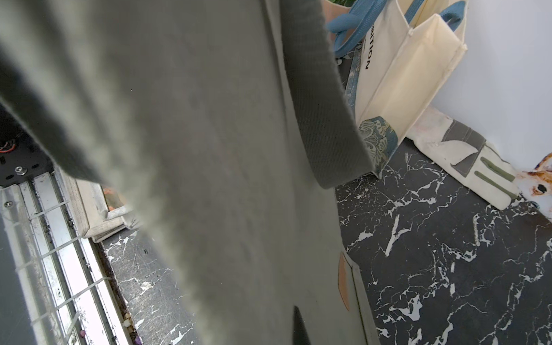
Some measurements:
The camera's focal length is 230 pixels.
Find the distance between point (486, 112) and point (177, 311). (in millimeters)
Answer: 679 millimeters
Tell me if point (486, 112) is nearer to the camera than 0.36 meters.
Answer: No
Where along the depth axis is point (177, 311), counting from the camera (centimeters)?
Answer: 31.7 centimeters
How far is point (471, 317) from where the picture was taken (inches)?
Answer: 13.4 inches
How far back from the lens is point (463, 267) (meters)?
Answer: 0.375 meters
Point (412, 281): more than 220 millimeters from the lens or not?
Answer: Yes
